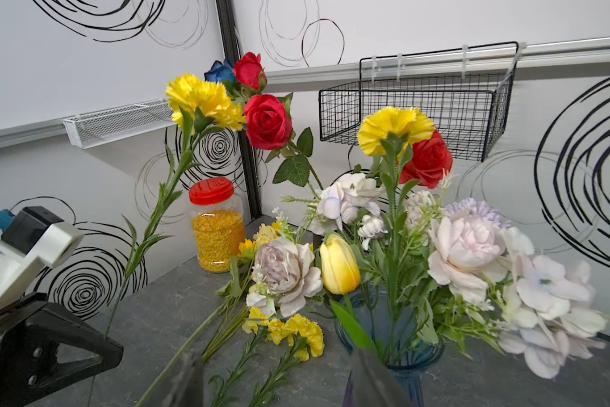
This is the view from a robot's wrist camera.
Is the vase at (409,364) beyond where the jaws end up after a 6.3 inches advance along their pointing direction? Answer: no
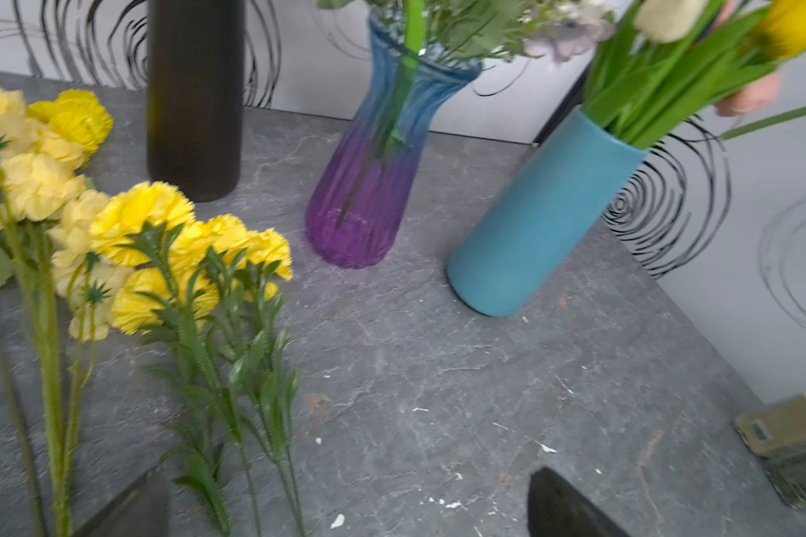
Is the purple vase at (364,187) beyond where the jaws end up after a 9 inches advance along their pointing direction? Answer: yes
